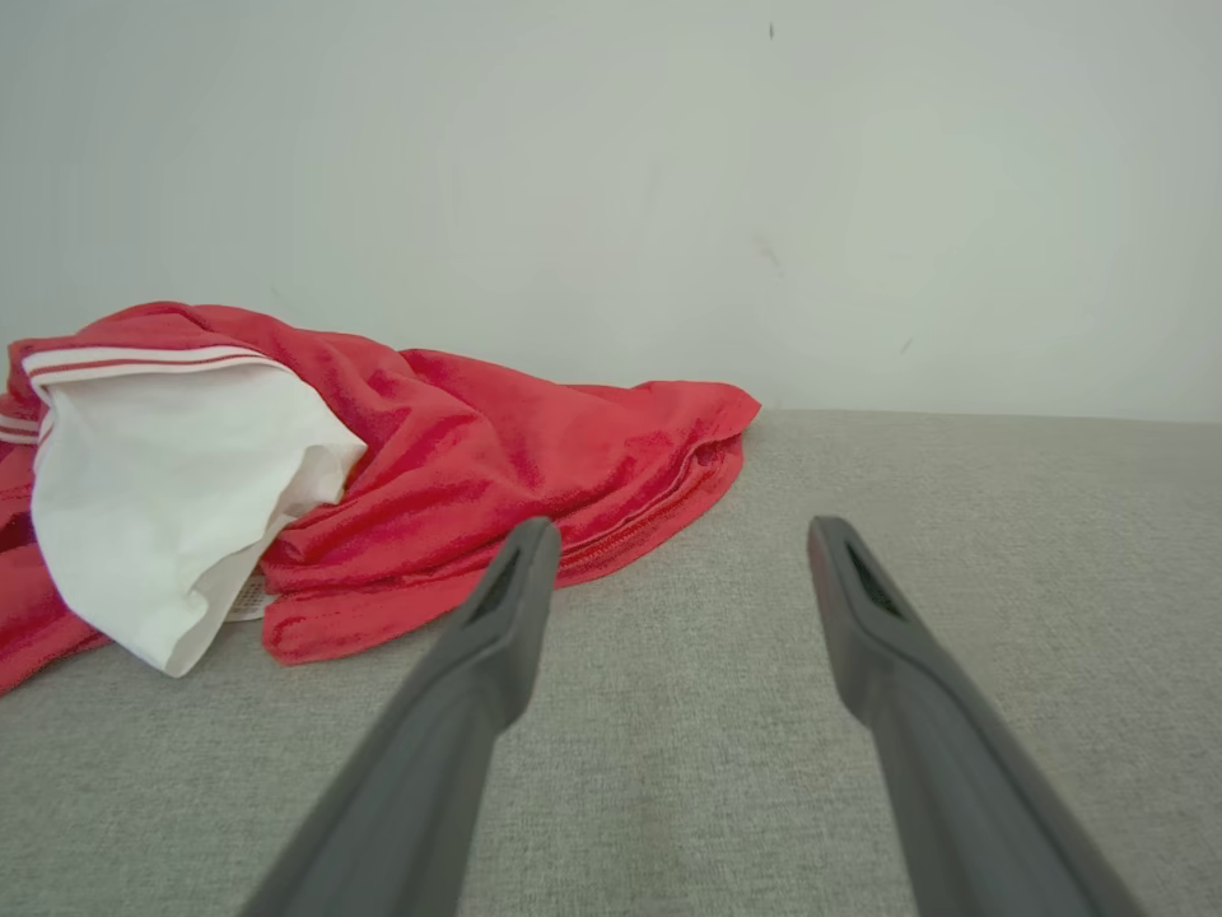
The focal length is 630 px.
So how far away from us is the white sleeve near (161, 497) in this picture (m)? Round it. 0.23 m
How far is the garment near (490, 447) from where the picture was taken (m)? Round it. 0.27 m
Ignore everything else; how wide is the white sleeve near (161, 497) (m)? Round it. 0.10 m
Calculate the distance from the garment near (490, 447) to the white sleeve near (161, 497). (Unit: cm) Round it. 12 cm
